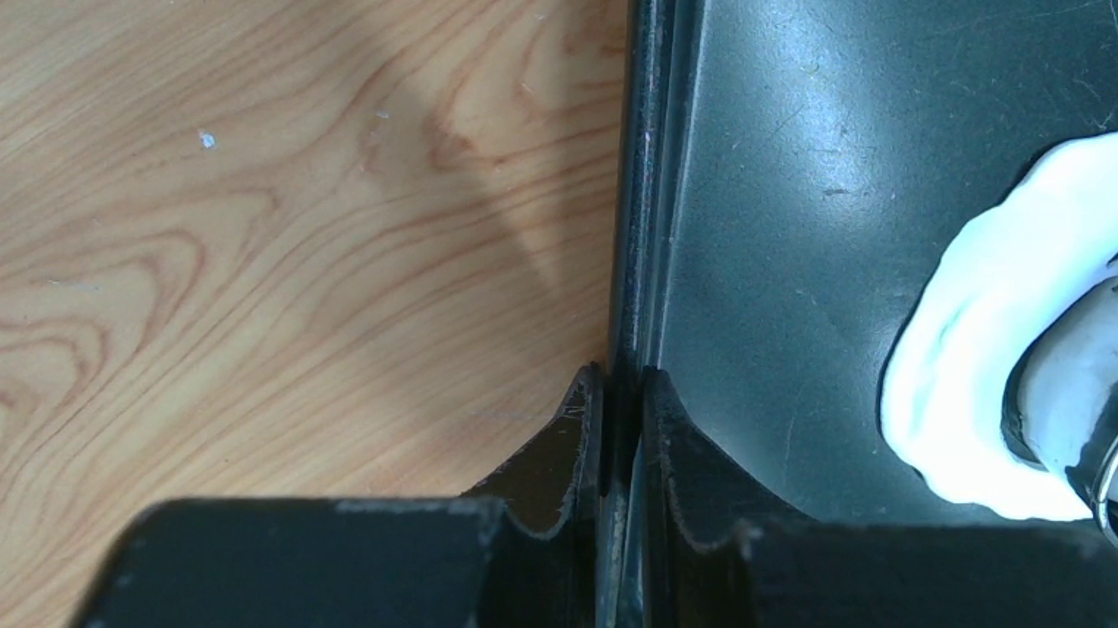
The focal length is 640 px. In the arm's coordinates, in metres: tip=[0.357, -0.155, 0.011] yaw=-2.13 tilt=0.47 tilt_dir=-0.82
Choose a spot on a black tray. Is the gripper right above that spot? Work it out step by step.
Black tray: at (863, 81)
Going straight down, the gripper lands at: (622, 372)
Error right in the image ≈ 0.050 m
Error up in the image ≈ 0.068 m
Image right, in the arm's axes = (cos(yaw), sin(yaw)) = (cos(-2.13), sin(-2.13)) = (-0.531, -0.848)
Image up, in the arm's axes = (-sin(yaw), cos(yaw)) = (0.848, -0.531)
Move = error right × image right + error up × image up = 0.050 × (-0.531, -0.848) + 0.068 × (0.848, -0.531) = (0.031, -0.079) m
New position = tip + move = (0.357, -0.155) + (0.031, -0.079) = (0.388, -0.234) m
Length of the move = √(0.031² + (-0.079)²) = 0.085 m
Lined up (within 0.02 m)? 0.085 ≥ 0.02, so no
